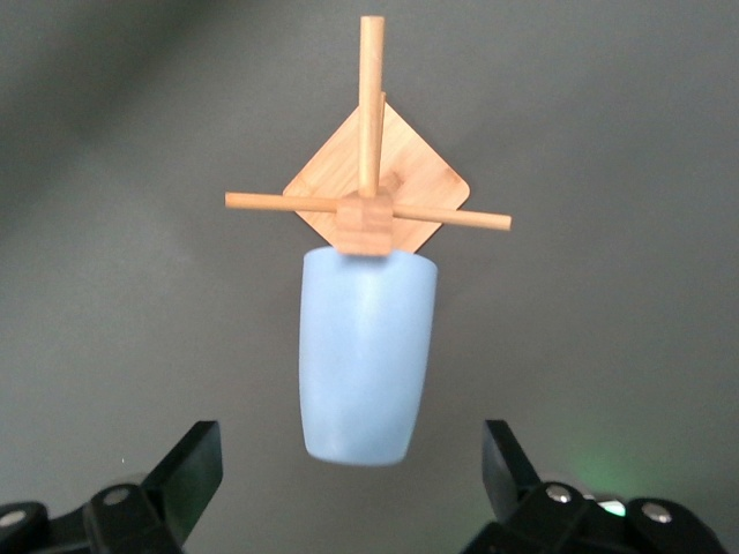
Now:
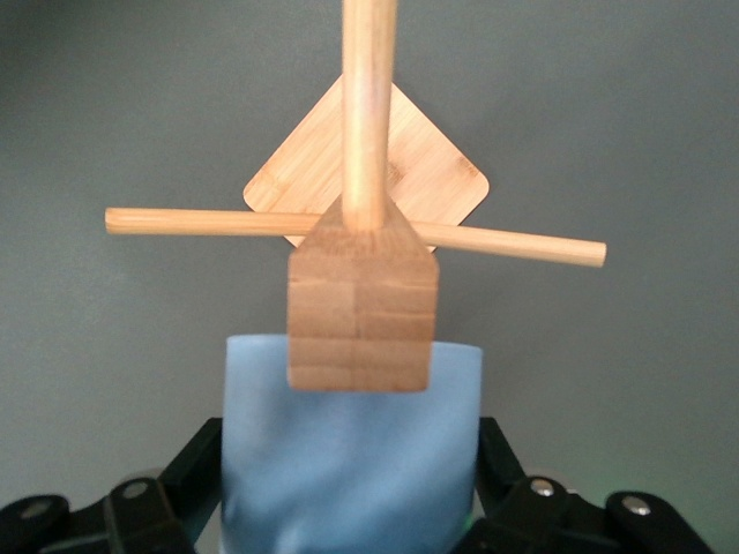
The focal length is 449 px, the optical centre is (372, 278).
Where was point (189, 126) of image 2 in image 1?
[244, 144]
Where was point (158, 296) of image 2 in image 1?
[215, 273]
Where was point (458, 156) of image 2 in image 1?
[446, 167]
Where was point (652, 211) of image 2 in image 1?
[600, 211]
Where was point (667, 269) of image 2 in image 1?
[614, 257]
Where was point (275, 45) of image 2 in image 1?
[309, 85]
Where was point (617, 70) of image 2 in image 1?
[568, 103]
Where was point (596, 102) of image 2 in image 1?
[552, 127]
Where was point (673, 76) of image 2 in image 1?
[611, 108]
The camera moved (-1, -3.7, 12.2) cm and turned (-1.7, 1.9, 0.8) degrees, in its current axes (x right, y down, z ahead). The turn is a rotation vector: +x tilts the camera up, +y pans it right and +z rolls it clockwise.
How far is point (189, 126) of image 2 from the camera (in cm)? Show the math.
Match in image 1: (244, 144)
Lens distortion: small
With the camera's turn undone = (244, 144) rotated by (1.7, -1.9, -0.8) degrees = (224, 130)
Parallax in x = 224 − 189 = 35 px
Pixels from centre = 224 − 372 = -148 px
Depth = (focal length × move right − pixels from centre × move ahead) / parallax = (449 × (-1) − (-148) × 12.2) / 35 = (-449 − (-1805.6)) / 35 = 1356.6 / 35 = 38.8 cm
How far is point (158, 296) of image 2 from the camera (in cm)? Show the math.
Match in image 1: (215, 273)
Lens distortion: small
With the camera's turn undone = (215, 273) rotated by (1.7, -1.9, -0.8) degrees = (198, 262)
Parallax in x = 198 − 158 = 40 px
Pixels from centre = 198 − 372 = -174 px
Depth = (focal length × move right − pixels from centre × move ahead) / parallax = (449 × (-1) − (-174) × 12.2) / 40 = (-449 − (-2122.8)) / 40 = 1673.8 / 40 = 41.8 cm
